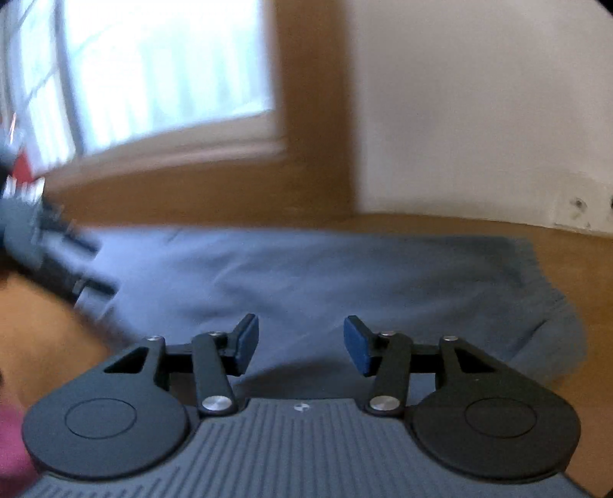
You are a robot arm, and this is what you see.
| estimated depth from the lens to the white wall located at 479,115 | 0.311 m |
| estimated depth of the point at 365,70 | 0.333 m |
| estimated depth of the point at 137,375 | 0.062 m |
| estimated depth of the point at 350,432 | 0.049 m |
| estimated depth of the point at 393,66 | 0.319 m |
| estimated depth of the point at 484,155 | 0.335 m |
